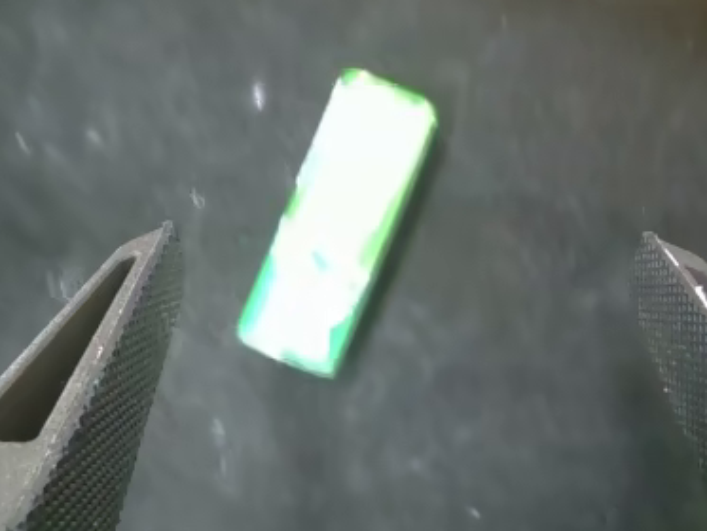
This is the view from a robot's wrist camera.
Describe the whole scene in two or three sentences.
A bright white and green rectangular object lies at a slant on a dark grey, slightly marked surface. Two grey gripper fingers with textured inner faces reach in from the left and right edges.
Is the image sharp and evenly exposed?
No, blurry and overexposed in the middle.
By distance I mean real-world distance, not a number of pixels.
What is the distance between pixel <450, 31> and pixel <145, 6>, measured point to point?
about 9.5 centimetres
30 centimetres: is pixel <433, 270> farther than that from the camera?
nope
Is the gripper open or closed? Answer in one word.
Open
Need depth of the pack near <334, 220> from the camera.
about 17.4 centimetres
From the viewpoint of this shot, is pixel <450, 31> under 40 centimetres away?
yep
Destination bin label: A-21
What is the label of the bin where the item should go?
The item should go in bin A-21.
